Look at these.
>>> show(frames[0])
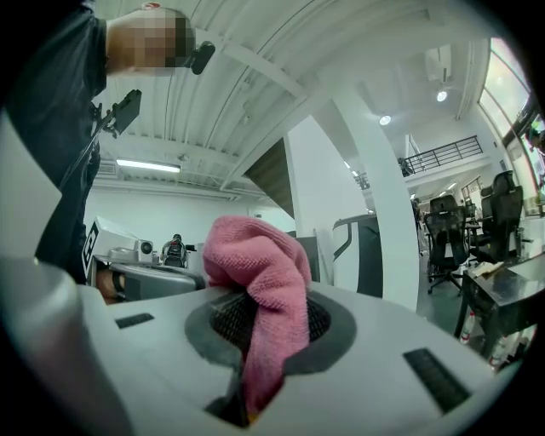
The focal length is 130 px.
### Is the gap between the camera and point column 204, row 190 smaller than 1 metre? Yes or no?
No.

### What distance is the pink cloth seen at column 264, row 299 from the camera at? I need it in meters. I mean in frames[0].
0.06

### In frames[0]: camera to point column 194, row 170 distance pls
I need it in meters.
2.70

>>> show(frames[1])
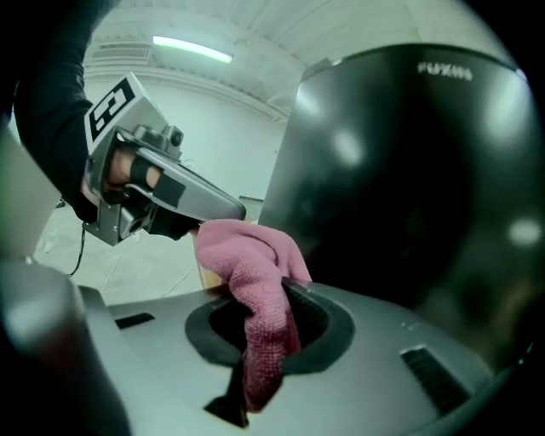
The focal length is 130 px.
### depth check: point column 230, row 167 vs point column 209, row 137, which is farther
point column 230, row 167

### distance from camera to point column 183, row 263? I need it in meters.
1.14

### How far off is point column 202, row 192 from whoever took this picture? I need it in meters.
0.10

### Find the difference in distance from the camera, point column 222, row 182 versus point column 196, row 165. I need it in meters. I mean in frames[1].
0.47

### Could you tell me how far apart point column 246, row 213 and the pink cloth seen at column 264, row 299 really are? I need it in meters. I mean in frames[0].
4.28

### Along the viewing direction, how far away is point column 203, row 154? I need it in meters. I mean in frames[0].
2.09

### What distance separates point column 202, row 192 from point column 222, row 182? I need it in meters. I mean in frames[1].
3.23

